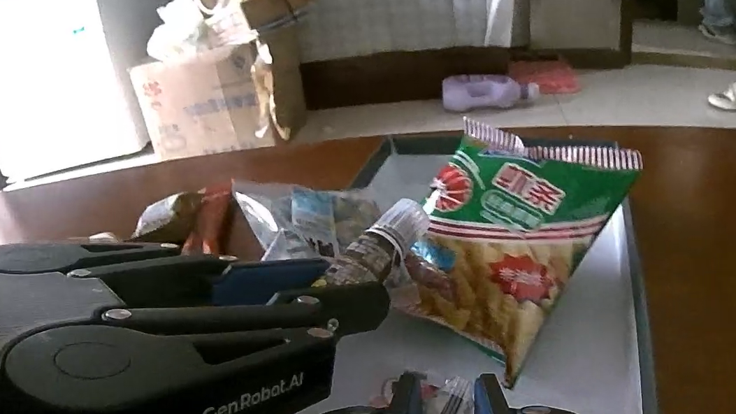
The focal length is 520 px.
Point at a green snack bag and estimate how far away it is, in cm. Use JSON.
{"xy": [516, 214], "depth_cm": 22.7}
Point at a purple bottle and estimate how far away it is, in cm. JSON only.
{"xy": [470, 91], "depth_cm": 175.2}
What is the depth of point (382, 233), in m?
0.233
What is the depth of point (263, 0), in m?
1.395
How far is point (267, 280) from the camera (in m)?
0.201
